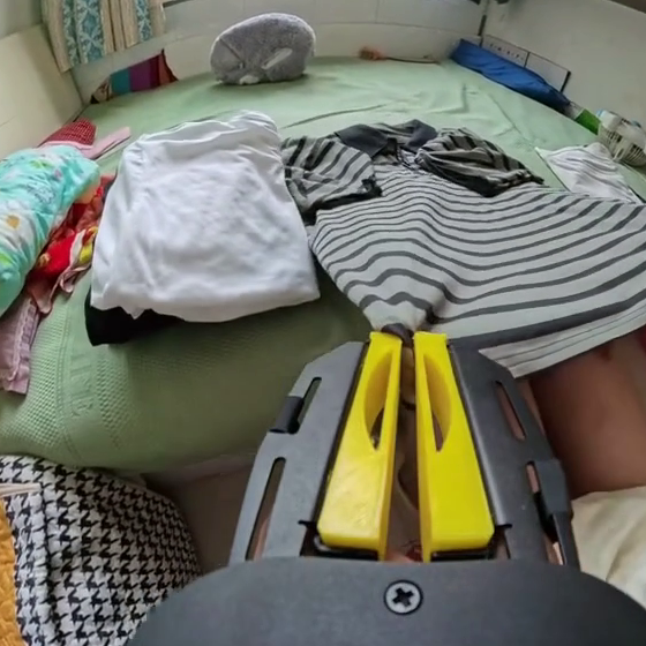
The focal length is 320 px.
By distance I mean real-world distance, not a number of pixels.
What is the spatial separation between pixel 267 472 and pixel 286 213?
1.422 feet

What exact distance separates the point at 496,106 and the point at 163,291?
1.214 m

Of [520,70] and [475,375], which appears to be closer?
[475,375]

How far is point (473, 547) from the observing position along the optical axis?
0.174 feet

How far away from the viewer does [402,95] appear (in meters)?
0.962

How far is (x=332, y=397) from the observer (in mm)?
94

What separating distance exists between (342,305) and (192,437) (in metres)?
0.276

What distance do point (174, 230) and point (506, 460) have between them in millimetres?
413

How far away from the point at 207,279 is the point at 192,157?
234 millimetres

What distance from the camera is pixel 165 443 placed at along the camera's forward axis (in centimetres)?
41.5

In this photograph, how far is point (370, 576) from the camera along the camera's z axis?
0.046 meters

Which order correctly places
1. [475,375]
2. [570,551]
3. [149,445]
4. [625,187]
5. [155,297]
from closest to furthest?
[570,551]
[475,375]
[155,297]
[149,445]
[625,187]

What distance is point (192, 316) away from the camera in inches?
14.41

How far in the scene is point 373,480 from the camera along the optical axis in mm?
70

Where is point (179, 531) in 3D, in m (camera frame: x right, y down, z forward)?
(-0.345, 0.436, 0.607)

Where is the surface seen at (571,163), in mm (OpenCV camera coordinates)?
(598, -435, 608)

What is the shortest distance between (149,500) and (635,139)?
65.45 inches

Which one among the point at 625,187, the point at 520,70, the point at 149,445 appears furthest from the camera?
the point at 520,70

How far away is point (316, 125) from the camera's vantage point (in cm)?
79.2

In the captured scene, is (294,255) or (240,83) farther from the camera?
(240,83)

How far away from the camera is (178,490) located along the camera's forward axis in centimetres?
75.2

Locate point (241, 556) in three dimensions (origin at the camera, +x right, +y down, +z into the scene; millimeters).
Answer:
(-21, 49, 60)

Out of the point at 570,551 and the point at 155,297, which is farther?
the point at 155,297
